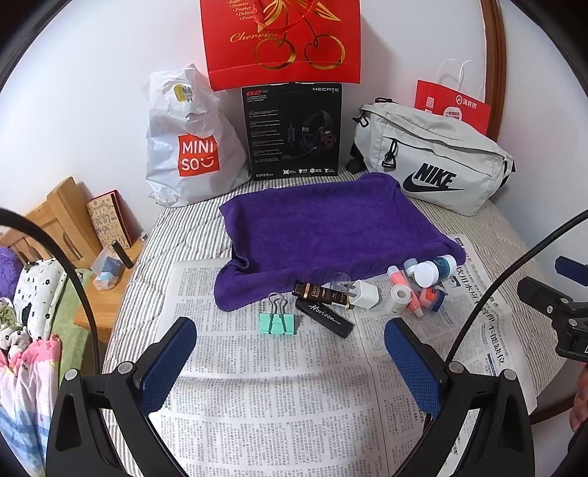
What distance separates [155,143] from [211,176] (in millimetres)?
151

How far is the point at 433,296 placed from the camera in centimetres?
25.9

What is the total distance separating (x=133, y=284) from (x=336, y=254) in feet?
1.152

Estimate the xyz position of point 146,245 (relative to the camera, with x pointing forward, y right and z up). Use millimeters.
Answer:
(395, -295, 20)

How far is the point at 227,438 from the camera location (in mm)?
172

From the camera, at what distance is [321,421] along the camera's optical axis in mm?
182

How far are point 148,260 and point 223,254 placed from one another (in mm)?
157

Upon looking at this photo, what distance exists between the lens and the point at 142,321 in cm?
27.7

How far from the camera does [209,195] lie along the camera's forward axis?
1.545 ft

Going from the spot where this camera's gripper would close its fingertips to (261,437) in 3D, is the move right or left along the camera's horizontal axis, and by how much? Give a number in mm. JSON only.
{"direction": "left", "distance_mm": 29}

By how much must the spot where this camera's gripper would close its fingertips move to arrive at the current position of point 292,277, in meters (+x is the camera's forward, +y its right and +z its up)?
(0.159, 0.003, 0.005)

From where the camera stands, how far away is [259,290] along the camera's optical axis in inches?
11.45

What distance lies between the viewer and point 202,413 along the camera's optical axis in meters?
0.189

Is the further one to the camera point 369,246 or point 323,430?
point 369,246

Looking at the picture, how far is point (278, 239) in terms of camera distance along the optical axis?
373 millimetres

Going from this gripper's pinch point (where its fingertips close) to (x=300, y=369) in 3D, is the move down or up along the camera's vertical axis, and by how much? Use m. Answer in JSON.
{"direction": "down", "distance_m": 0.092}

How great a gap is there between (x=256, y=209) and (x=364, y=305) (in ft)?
0.860

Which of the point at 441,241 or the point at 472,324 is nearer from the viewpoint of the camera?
the point at 472,324

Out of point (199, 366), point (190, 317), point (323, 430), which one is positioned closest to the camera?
point (323, 430)

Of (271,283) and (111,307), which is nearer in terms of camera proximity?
(271,283)

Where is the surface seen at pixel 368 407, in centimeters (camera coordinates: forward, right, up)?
(18.7, 8.2, -16.0)

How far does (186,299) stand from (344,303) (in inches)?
8.75

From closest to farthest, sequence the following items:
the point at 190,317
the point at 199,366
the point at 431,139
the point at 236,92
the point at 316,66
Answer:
the point at 199,366
the point at 190,317
the point at 316,66
the point at 431,139
the point at 236,92

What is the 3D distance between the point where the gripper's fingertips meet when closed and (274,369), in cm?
13.7

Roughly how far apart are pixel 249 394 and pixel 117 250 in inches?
23.63

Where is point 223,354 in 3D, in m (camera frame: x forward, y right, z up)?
(0.246, -0.081, -0.120)

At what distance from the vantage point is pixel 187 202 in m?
0.467
